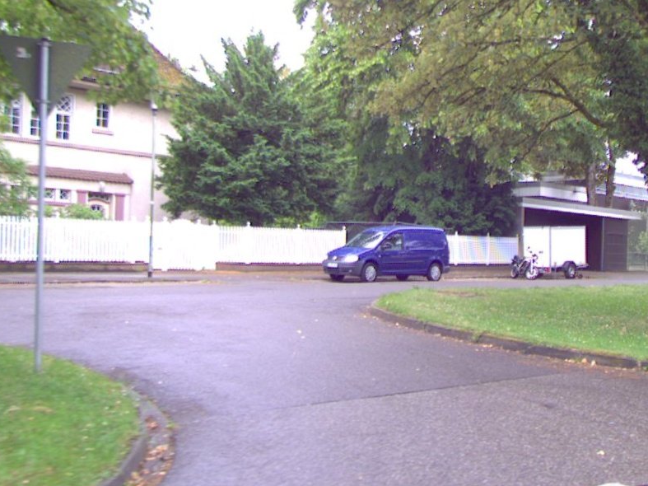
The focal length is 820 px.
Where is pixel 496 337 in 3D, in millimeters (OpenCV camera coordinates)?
(2556, 1335, 11895)

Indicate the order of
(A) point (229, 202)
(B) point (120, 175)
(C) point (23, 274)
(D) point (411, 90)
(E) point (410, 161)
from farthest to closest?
(E) point (410, 161) > (B) point (120, 175) > (A) point (229, 202) > (C) point (23, 274) > (D) point (411, 90)

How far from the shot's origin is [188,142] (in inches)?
1119

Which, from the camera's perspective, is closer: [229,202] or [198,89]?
[229,202]

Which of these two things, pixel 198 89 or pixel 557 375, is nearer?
pixel 557 375

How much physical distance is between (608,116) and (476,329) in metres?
5.87

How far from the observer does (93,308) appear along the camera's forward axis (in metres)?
13.4

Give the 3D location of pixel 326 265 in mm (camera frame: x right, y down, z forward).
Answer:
(115, 694, 26208)

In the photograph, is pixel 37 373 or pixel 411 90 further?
pixel 411 90

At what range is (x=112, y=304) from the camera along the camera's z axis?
14.2m

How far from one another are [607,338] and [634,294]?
349 inches

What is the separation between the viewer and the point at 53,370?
765 cm

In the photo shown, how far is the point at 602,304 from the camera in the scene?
56.9ft

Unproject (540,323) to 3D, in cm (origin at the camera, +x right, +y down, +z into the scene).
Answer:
(358, 127, 1324)

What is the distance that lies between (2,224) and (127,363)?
15.9 metres

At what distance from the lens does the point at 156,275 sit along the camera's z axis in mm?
23148

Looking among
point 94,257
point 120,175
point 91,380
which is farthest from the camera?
point 120,175

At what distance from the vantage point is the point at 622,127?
1371 cm

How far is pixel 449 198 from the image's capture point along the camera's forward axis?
36565mm

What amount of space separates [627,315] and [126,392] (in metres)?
10.5

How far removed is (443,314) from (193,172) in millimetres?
17501

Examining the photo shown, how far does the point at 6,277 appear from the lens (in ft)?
68.5

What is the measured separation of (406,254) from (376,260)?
46.4 inches
